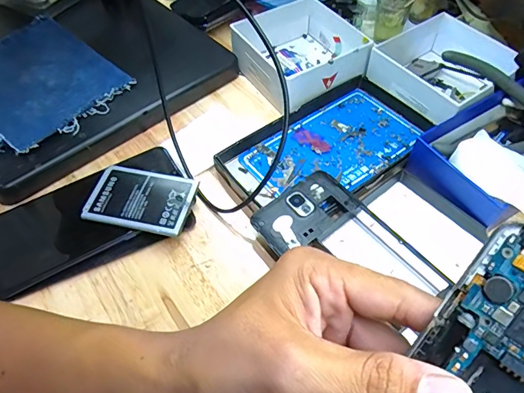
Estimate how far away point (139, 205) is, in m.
0.321
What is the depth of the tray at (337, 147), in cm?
36.3
